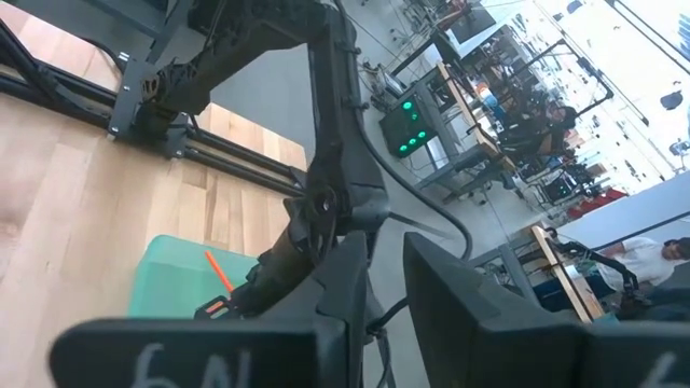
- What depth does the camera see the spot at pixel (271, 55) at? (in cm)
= 316.1
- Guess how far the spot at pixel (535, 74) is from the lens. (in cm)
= 407.1
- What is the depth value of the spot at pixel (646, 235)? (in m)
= 3.337
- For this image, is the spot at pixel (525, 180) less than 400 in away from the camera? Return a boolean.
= True
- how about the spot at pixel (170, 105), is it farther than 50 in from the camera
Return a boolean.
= False
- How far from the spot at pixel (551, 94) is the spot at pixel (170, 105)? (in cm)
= 450.3
